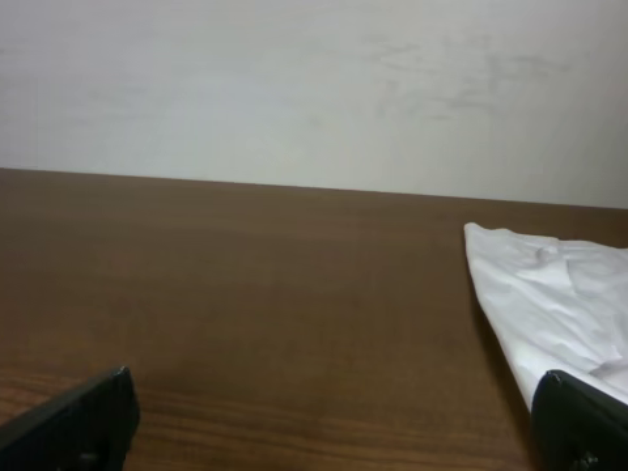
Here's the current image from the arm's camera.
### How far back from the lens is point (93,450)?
8.2 cm

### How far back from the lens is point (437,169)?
60.1 cm

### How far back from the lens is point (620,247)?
48.9 cm

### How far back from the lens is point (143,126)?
62.7 cm

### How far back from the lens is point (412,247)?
48.2 cm

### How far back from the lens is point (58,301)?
40.1 cm

